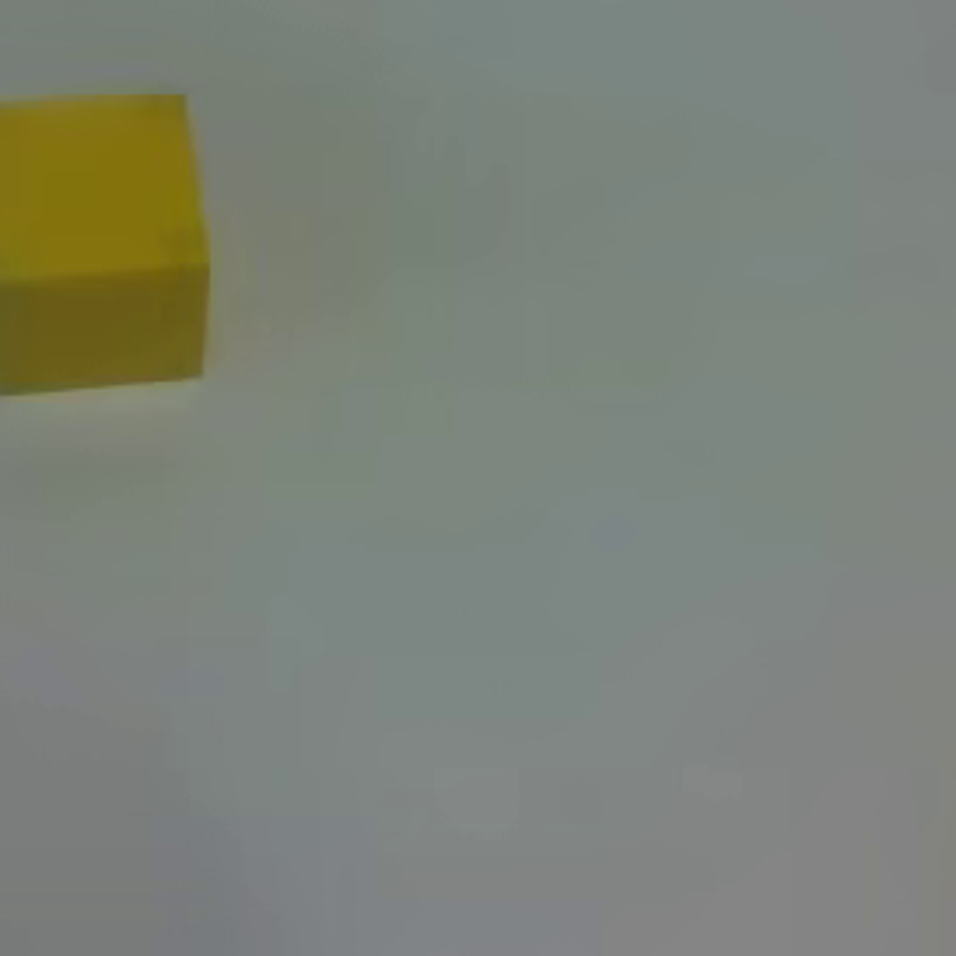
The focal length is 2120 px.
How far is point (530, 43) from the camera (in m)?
0.45
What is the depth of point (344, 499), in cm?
38.4
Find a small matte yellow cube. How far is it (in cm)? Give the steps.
Position in the image: (85, 183)
Edges: (79, 99), (103, 382)
Span in the image = √((103 - 79)² + (382 - 99)²) = 284 px
Physical span ≈ 5.1 cm
Distance from the camera = focal length × physical span / span in the image = 2120 × 5.1 / 284 = 38.1 cm
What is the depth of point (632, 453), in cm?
39.7
